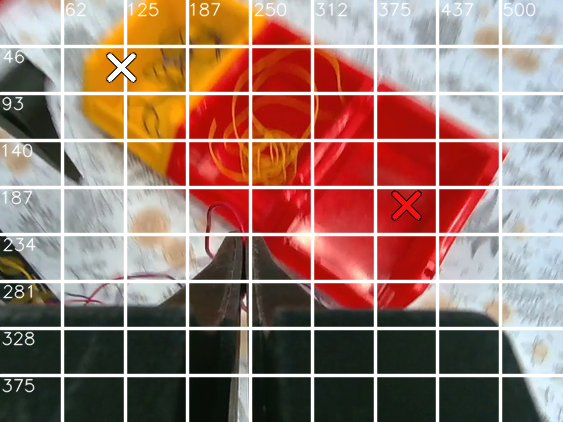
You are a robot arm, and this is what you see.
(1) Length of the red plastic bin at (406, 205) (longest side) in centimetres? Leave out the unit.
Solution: 17.9
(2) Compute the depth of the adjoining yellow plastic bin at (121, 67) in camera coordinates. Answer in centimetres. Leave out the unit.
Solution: 40.5
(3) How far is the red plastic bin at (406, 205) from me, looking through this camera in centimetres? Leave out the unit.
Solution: 38.4
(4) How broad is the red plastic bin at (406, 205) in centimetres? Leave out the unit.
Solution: 11.7
